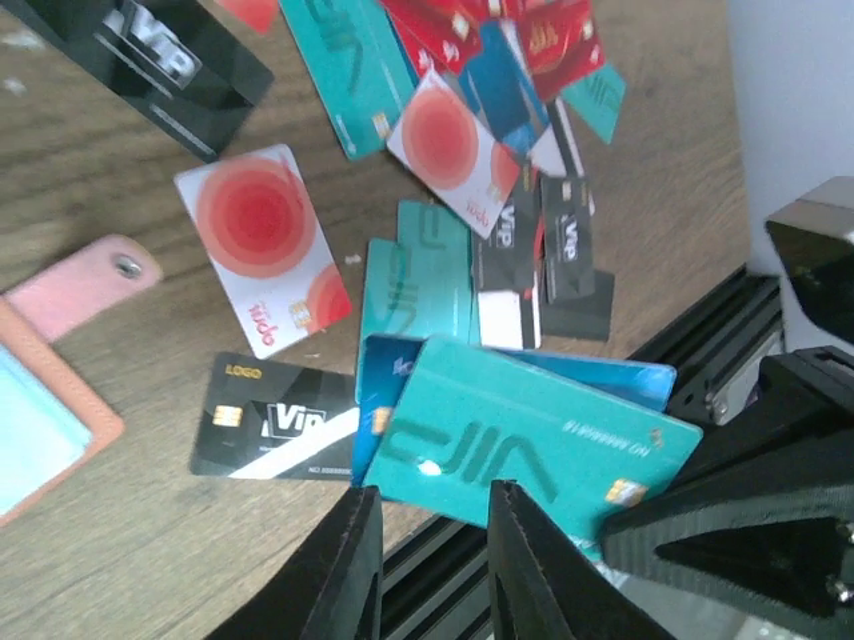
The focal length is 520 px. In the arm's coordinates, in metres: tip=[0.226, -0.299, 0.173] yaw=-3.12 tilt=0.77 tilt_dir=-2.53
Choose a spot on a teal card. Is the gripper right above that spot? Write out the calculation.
Teal card: pixel (535, 447)
Going straight down, the gripper lands at: (196, 398)
Gap right in the picture ≈ 0.059 m
Gap up in the picture ≈ -0.003 m
Picture right, in the arm's axes = (cos(yaw), sin(yaw)) = (cos(-3.12), sin(-3.12)) = (-1.000, -0.022)
Picture up, in the arm's axes = (-sin(yaw), cos(yaw)) = (0.022, -1.000)
Move = gap right × picture right + gap up × picture up = 0.059 × (-1.000, -0.022) + (-0.003) × (0.022, -1.000) = (-0.059, 0.002) m
Goal = tip + move = (0.226, -0.299) + (-0.059, 0.002) = (0.167, -0.297) m
Length of the move = √((-0.059)² + 0.002²) = 0.059 m
Lined up (within 0.02 m)? 0.059 ≥ 0.02, so no
